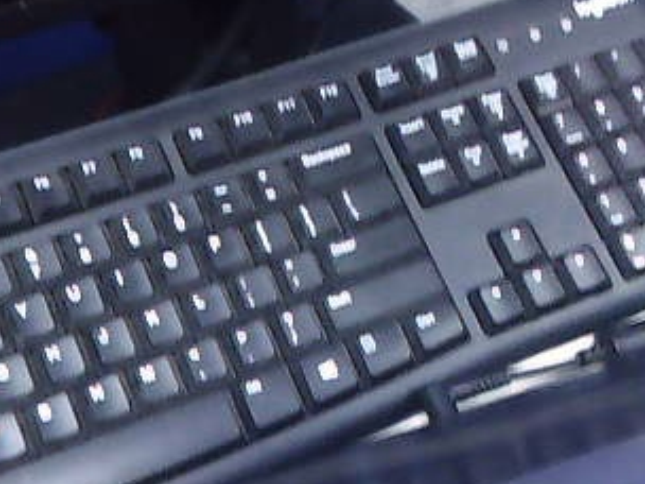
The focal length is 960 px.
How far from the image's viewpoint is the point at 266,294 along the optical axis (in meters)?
0.363

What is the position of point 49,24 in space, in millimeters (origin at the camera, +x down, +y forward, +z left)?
(-70, 308, 88)

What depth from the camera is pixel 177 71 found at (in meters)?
0.397

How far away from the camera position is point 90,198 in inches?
14.35

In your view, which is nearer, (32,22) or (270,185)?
(32,22)

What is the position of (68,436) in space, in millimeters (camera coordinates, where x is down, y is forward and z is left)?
(68, 329, 89)

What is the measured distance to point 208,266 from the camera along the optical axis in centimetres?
36.4

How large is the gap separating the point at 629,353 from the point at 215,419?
0.161 metres

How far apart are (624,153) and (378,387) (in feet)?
0.490

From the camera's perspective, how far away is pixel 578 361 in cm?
38.7

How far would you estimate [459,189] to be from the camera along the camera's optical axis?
1.309 ft

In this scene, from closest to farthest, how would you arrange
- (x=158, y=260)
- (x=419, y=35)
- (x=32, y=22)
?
(x=32, y=22) < (x=158, y=260) < (x=419, y=35)

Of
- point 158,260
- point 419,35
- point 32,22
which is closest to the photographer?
point 32,22

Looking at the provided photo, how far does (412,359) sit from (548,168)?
104 millimetres

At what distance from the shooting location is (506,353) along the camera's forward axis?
380 mm

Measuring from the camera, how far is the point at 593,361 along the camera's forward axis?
38.2cm

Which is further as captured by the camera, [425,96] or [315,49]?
[315,49]

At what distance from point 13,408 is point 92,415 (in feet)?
0.091

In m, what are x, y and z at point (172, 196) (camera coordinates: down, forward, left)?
(-0.018, 0.374, 0.058)

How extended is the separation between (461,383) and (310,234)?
0.081 metres

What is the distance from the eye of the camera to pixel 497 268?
39.1 centimetres

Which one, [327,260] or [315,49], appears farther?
[315,49]

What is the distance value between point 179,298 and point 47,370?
0.181ft
